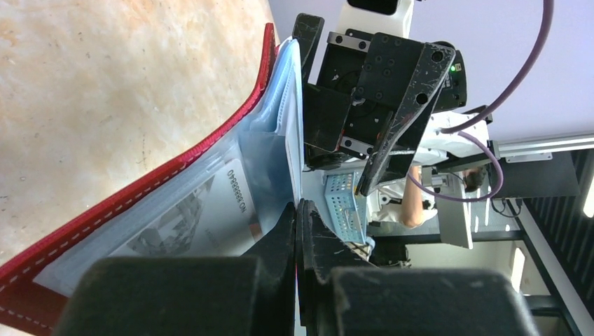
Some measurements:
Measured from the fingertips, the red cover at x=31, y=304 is 0.102 m away.
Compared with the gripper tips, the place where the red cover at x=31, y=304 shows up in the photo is lower.
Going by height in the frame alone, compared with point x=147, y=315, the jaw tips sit higher.
